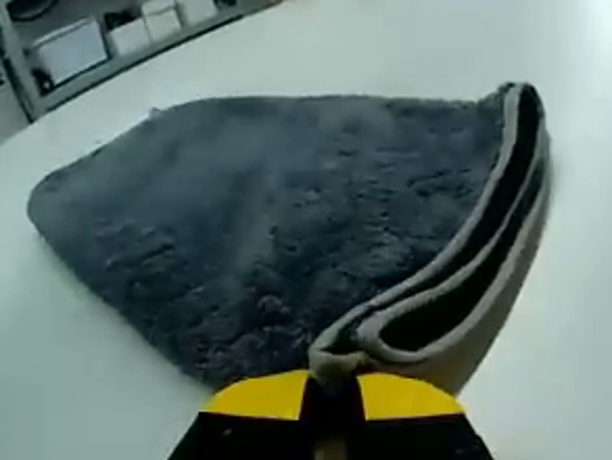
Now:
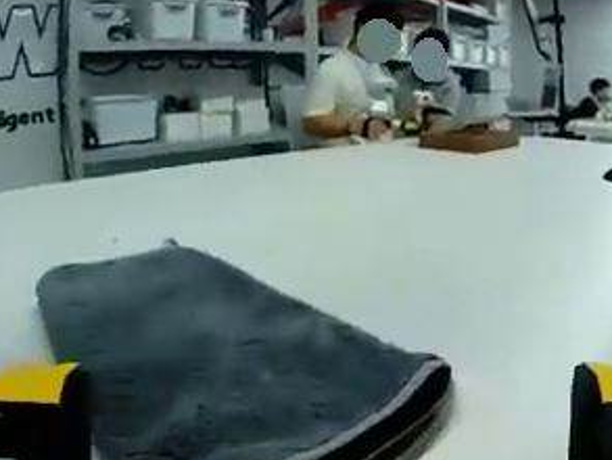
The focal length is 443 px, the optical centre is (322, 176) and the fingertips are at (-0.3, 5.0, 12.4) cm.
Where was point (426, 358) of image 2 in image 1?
[503, 90]
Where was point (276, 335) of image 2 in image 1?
[321, 131]
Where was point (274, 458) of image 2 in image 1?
[406, 254]
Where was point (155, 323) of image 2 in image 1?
[171, 180]
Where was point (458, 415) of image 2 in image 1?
[558, 166]
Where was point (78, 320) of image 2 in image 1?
[83, 216]
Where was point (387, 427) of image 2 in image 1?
[508, 183]
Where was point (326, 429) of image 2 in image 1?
[443, 205]
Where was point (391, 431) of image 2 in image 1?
[512, 189]
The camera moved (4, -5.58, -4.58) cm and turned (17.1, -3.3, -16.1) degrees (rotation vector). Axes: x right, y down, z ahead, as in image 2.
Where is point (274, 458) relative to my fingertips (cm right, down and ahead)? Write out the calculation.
Same point in image 1: (406, 254)
Lens distortion: too large to triangulate
Depth by eye ≈ 16.5 cm
Right of the camera ≈ -2.1 cm
Down from the camera ≈ 12.4 cm
Offset = (right, down, depth) − fingertips = (-2.1, 12.4, 16.5) − (-0.3, 5.0, 12.4) = (-1.8, 7.4, 4.1) cm
Between the fingers? no
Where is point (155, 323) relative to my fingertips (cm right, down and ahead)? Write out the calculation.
Same point in image 1: (171, 180)
Lens distortion: too large to triangulate
Depth by eye ≈ 29.3 cm
Right of the camera ≈ -12.2 cm
Down from the camera ≈ 10.7 cm
Offset = (right, down, depth) − fingertips = (-12.2, 10.7, 29.3) − (-0.3, 5.0, 12.4) = (-11.9, 5.7, 16.9) cm
Between the fingers? no
